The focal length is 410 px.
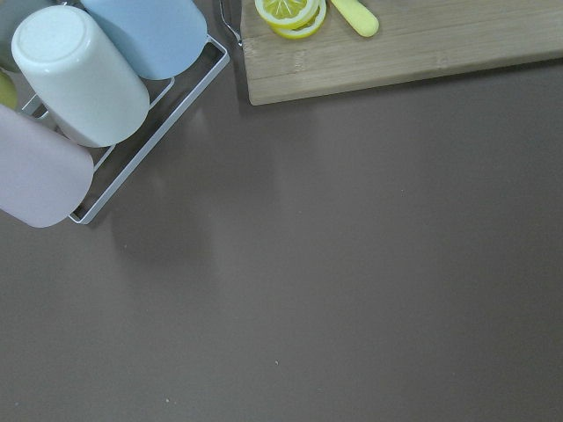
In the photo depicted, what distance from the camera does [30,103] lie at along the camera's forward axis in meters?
0.429

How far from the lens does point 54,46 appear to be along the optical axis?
0.852ft

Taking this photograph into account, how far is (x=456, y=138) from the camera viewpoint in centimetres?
39.3

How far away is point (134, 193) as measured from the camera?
412mm

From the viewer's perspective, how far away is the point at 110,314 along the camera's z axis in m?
0.399

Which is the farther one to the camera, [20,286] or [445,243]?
[20,286]

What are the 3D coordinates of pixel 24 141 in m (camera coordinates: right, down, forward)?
(-0.175, -0.049, 0.277)

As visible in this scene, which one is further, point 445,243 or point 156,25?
point 445,243

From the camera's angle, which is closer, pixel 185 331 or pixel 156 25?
pixel 156 25

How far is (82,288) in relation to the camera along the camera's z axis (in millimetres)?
405

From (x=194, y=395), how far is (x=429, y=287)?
0.792ft

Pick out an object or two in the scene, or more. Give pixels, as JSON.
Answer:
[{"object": "wire rack", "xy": [159, 132]}]

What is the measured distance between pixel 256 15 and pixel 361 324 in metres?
0.318

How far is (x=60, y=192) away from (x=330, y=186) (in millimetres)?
231

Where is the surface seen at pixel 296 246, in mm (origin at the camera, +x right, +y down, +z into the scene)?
(14, 32, 393)

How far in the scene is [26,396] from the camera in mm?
396

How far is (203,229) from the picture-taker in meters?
0.402

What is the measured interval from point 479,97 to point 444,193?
0.334 feet
